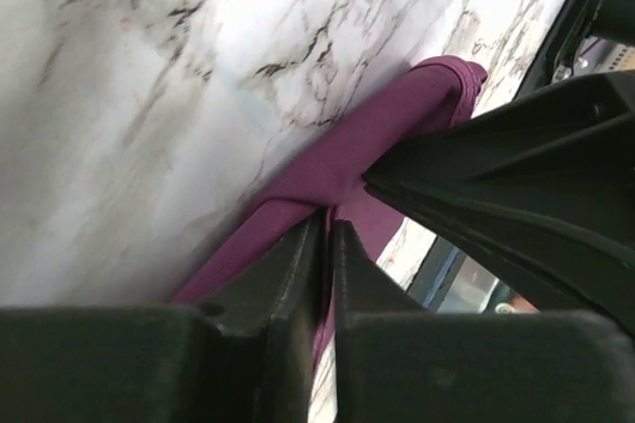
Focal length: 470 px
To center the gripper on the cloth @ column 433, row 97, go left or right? I'm going with right.
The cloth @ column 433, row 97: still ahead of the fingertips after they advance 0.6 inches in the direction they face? yes
